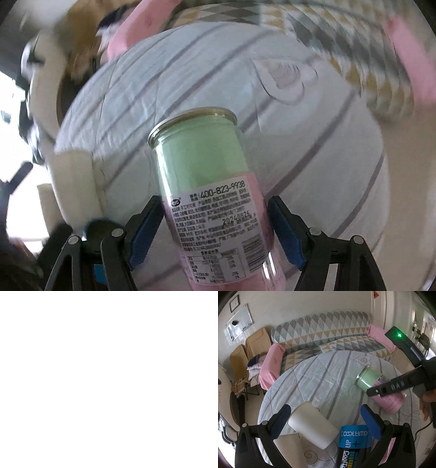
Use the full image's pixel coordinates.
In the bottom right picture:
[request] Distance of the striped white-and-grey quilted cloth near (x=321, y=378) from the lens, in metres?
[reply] Roughly 0.258 m.
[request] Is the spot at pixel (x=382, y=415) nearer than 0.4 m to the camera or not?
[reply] Yes.
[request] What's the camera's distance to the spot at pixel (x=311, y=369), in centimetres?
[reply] Roughly 28.6 cm.
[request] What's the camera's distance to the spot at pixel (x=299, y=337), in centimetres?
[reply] Roughly 96.5 cm.
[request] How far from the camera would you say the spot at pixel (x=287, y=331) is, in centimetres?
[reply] Roughly 88.0 cm.
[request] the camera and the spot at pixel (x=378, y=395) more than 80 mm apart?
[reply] Yes.
